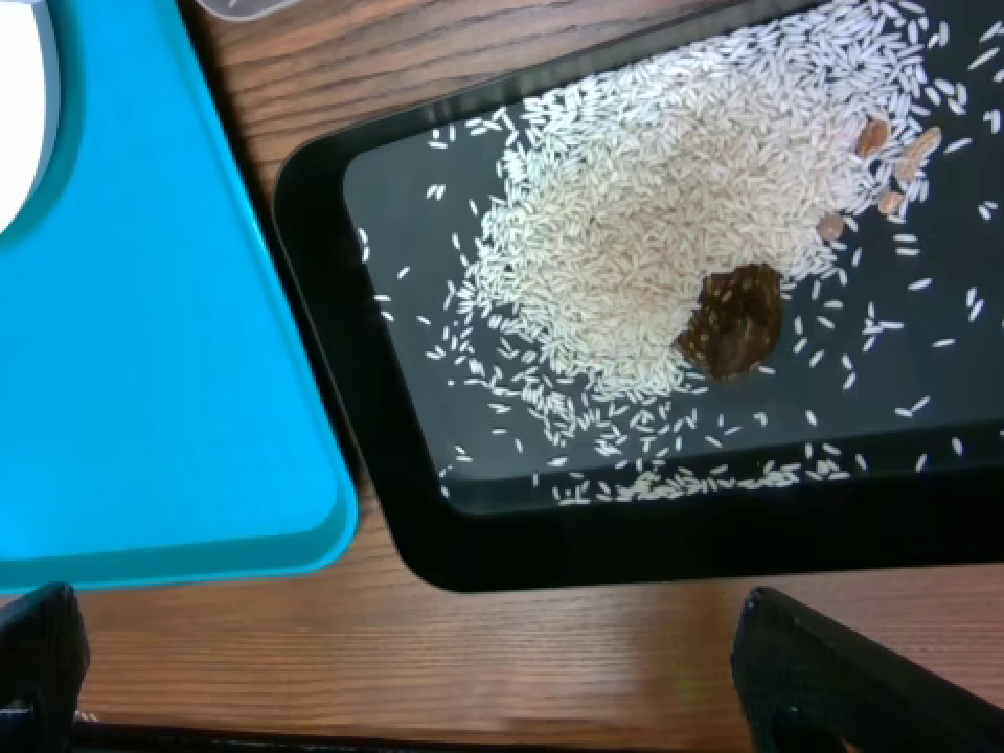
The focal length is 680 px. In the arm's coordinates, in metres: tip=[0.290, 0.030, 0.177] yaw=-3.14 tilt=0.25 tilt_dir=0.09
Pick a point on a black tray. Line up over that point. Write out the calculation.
Black tray: at (986, 511)
Going straight down, the gripper lands at: (528, 263)
Gap right in the image ≈ 0.166 m
Gap up in the image ≈ -0.072 m
Image right, in the arm's axes = (cos(yaw), sin(yaw)) = (cos(-3.14), sin(-3.14)) = (-1.000, -0.002)
Image up, in the arm's axes = (-sin(yaw), cos(yaw)) = (0.002, -1.000)
Move = gap right · image right + gap up · image up = 0.166 · (-1.000, -0.002) + (-0.072) · (0.002, -1.000) = (-0.166, 0.072) m
Goal = tip + move = (0.290, 0.030) + (-0.166, 0.072) = (0.124, 0.102) m
Length of the move = √((-0.166)² + 0.072²) = 0.181 m
Lined up before the move (within 0.02 m)? 0.181 ≥ 0.02, so no
